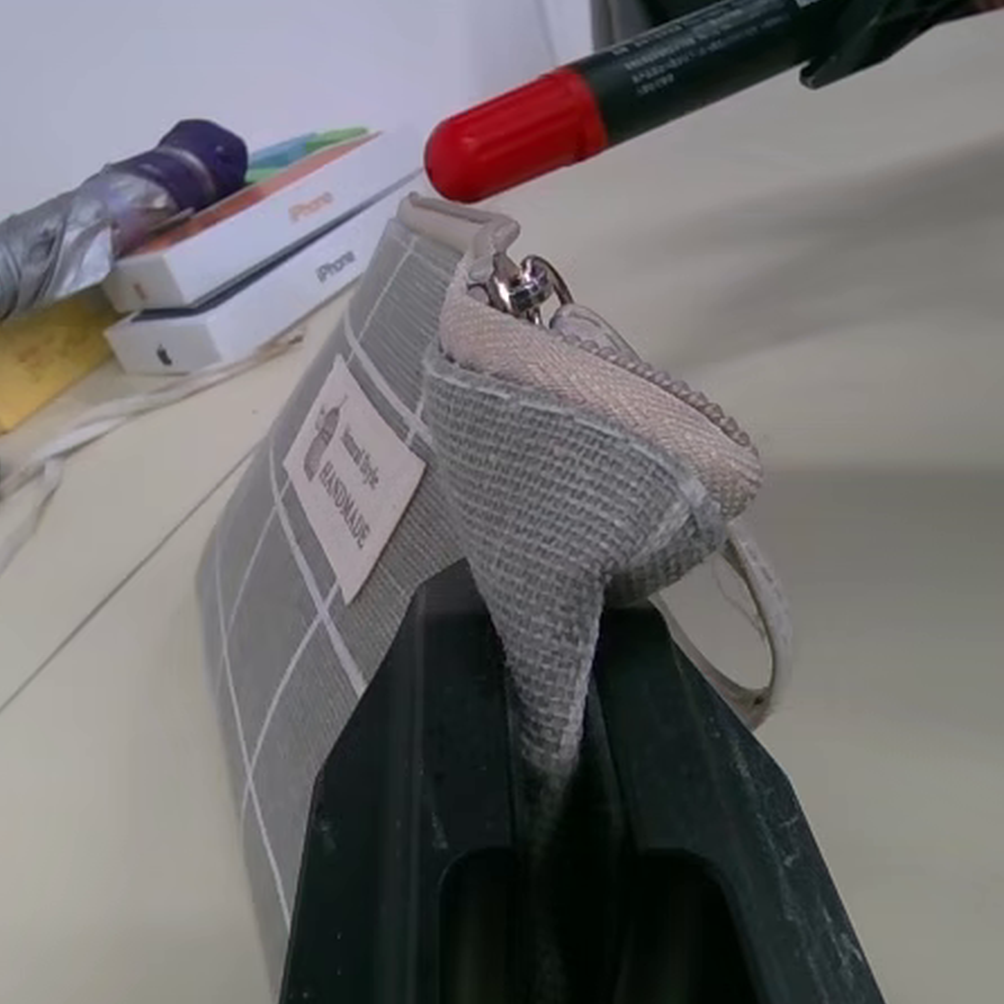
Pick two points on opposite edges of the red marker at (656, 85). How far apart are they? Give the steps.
True size ≈ 1.8 cm
Endpoints: (635, 39), (670, 117)
Size in pixels = √((670 - 635)² + (117 - 39)²) = 85 px
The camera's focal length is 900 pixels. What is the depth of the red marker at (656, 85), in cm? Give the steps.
Distance = focal length × true size / size in pixels = 900 × 1.8 / 85 = 19.1 cm
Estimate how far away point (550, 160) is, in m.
0.19
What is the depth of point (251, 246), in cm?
45.0
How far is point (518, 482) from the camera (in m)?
0.07
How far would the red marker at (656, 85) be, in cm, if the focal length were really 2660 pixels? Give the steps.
Distance = focal length × true size / size in pixels = 2660 × 1.8 / 85 = 56.3 cm
